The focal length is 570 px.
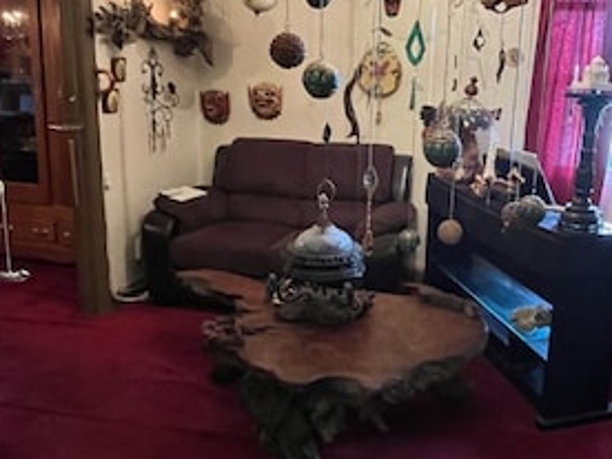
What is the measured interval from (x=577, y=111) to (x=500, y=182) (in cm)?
100

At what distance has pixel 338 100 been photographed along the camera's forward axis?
13.5 ft

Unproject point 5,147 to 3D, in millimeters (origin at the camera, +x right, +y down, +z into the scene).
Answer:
(-2191, -643, 4817)

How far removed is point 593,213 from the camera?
2226 millimetres

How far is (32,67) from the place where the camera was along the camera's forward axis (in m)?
4.50

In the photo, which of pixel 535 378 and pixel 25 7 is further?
pixel 25 7

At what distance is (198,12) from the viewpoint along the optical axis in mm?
4044

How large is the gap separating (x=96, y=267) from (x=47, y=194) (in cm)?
135

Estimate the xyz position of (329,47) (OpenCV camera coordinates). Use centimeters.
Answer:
(20, -129, 402)

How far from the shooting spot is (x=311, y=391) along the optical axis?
2.26 metres

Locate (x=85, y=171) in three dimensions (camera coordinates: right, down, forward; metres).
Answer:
(-1.22, -0.35, 3.60)

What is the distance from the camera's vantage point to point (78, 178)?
142 inches

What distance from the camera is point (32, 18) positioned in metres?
4.43

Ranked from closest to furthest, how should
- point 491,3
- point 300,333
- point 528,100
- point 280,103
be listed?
1. point 300,333
2. point 491,3
3. point 528,100
4. point 280,103

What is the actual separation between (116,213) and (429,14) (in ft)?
7.83

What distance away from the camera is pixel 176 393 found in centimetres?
282

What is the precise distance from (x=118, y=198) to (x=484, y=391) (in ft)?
8.16

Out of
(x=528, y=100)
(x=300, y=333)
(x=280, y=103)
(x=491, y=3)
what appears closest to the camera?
(x=300, y=333)

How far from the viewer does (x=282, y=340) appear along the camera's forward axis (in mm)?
2339

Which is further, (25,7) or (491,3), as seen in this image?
(25,7)

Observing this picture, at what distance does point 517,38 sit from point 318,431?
2732mm

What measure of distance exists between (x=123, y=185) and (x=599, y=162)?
10.0ft

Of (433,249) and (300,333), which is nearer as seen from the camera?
(300,333)
